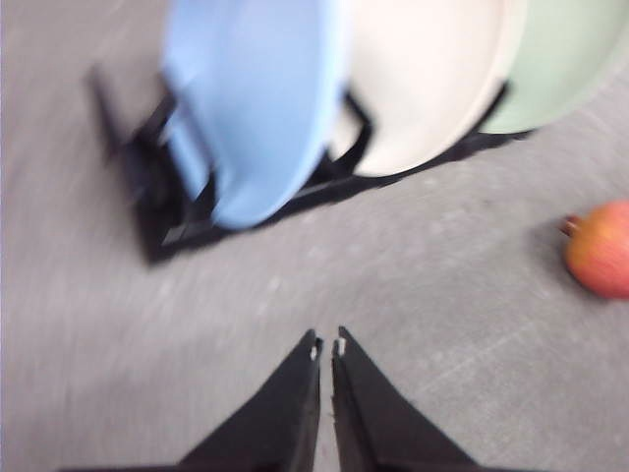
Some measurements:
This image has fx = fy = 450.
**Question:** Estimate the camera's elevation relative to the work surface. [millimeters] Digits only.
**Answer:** 303

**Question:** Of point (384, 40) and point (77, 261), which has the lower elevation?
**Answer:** point (77, 261)

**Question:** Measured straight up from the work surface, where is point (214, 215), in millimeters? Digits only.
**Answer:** 28

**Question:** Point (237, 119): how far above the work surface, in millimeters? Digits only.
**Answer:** 62

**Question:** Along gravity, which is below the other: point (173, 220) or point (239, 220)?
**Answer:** point (173, 220)

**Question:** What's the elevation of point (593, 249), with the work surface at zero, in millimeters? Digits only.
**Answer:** 45

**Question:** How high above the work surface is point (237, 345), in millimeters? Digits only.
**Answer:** 0

